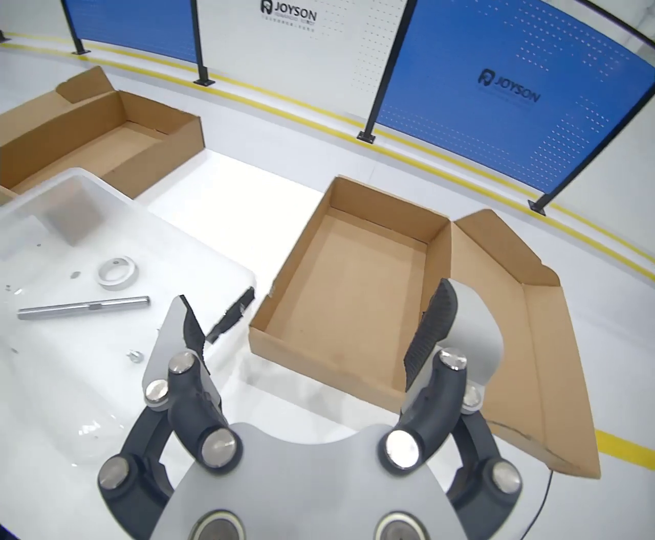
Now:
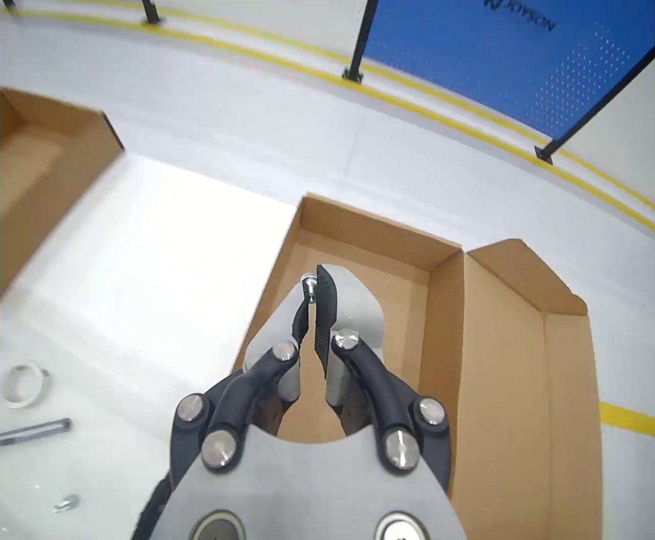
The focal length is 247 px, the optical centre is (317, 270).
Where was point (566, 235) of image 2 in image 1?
[564, 279]
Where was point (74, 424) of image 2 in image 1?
[152, 303]
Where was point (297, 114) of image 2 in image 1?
[319, 162]
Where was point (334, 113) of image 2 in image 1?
[351, 164]
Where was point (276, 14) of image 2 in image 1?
[308, 87]
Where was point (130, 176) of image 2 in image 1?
[208, 163]
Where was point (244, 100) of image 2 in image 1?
[276, 149]
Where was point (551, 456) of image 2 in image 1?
[540, 391]
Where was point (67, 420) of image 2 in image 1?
[148, 297]
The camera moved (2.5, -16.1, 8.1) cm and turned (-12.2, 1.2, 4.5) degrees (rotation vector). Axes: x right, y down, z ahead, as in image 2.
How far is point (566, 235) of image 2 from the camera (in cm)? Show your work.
Match in image 1: (564, 279)
Lens distortion: too large to triangulate
Depth by eye ≈ 133.9 cm
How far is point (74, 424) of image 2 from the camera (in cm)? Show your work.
Match in image 1: (152, 303)
Lens distortion: too large to triangulate
Depth by eye ≈ 23.2 cm
